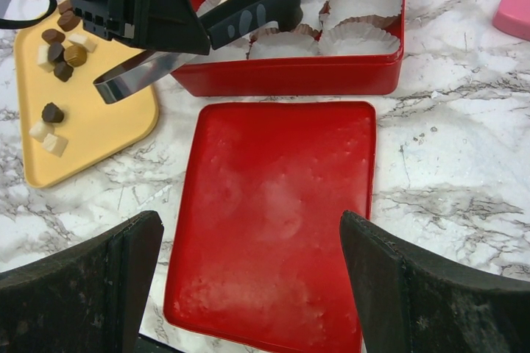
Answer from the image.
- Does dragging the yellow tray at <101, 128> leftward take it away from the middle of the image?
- Yes
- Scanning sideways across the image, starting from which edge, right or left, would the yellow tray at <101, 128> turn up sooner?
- Left
